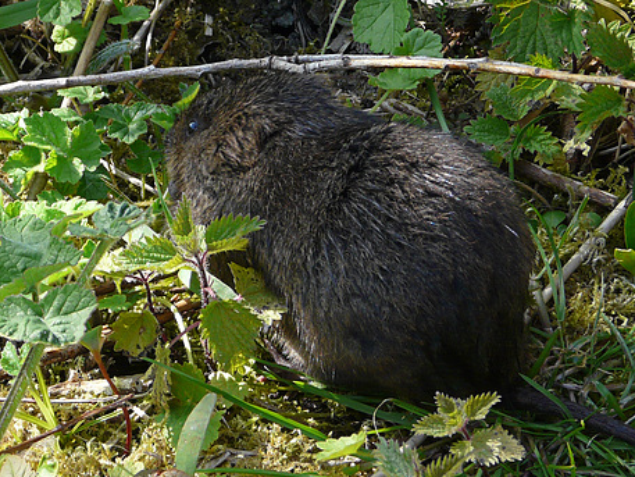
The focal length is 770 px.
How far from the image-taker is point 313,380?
3.08 m

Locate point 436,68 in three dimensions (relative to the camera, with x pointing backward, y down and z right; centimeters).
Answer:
(-347, -78, 55)

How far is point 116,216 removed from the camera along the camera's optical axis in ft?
8.09

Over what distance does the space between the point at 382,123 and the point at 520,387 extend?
1.24m

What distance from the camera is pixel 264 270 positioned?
119 inches

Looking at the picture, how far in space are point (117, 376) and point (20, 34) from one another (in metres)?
2.03

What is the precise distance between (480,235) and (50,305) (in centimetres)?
139

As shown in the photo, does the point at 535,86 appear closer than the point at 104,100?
Yes

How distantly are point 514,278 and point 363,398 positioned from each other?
0.76 meters

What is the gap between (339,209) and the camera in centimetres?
278

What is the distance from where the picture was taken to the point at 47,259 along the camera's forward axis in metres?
2.36

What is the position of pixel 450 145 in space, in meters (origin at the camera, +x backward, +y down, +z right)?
(-2.96, -0.36, 0.52)

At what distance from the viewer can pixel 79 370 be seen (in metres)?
3.14

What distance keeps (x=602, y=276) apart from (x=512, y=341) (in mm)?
766

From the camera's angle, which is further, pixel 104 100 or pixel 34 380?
pixel 104 100

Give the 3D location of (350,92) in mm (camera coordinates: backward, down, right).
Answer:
(-4145, -793, 182)

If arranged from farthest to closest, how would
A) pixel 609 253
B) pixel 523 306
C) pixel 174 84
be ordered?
pixel 174 84 → pixel 609 253 → pixel 523 306

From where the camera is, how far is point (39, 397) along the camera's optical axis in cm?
293

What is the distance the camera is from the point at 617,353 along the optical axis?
308cm

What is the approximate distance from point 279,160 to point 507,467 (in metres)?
1.46

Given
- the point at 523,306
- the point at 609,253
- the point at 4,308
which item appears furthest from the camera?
the point at 609,253

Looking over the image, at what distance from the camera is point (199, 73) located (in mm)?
3578
